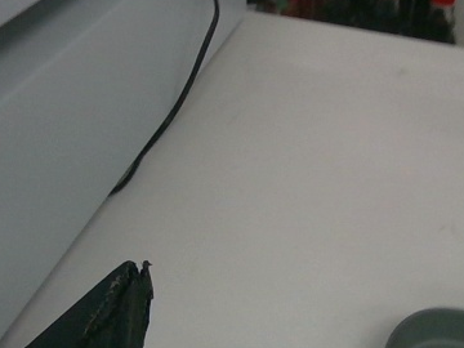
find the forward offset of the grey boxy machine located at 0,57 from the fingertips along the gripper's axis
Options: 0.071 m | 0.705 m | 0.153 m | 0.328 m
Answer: 0.153 m
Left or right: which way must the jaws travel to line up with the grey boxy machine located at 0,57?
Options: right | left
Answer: left
